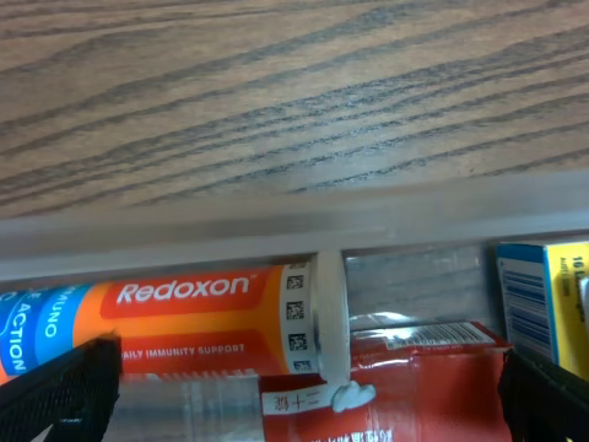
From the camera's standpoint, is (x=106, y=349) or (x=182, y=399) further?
(x=182, y=399)

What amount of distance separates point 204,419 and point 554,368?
111mm

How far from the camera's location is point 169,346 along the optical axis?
10.1cm

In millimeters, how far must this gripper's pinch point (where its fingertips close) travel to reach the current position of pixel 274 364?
10

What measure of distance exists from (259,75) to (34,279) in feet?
0.35

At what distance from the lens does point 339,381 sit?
4.08 inches

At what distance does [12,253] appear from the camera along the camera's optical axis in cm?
14.4

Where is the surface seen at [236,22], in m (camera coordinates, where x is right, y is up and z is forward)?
(-0.021, 0.072, 0.144)

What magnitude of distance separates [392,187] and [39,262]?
12.7 cm

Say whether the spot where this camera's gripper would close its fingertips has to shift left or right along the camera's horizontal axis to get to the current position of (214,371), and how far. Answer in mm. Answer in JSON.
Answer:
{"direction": "left", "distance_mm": 23}

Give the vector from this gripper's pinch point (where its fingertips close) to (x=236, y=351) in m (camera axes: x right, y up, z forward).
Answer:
(-0.017, 0.002, 0.005)

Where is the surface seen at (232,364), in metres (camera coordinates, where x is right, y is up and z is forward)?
(-0.016, -0.036, 0.101)

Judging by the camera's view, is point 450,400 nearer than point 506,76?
Yes

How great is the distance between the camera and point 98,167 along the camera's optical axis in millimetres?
144

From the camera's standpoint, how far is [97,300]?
0.359ft

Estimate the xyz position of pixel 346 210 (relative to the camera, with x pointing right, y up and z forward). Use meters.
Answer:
(0.019, 0.004, 0.140)

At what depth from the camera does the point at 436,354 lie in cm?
10.7

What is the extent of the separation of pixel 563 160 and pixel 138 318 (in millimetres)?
149

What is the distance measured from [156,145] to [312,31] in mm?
69

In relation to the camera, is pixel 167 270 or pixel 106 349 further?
pixel 167 270

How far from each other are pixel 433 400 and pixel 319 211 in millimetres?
69

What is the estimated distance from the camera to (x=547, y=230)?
13.8 cm

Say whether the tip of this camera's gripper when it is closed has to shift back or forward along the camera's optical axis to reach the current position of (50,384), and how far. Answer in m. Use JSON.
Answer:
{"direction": "back", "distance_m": 0.021}

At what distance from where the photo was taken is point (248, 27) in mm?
144

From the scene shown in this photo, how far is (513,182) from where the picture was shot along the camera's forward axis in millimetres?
139
